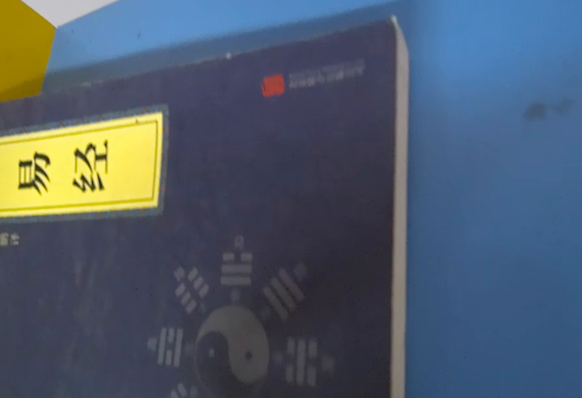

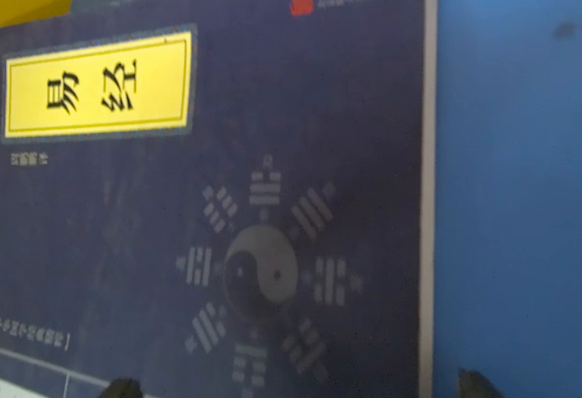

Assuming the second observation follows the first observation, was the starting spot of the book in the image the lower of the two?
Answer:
Yes
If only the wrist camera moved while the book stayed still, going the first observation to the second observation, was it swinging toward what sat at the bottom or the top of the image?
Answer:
The bottom
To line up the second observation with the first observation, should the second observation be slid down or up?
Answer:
Down
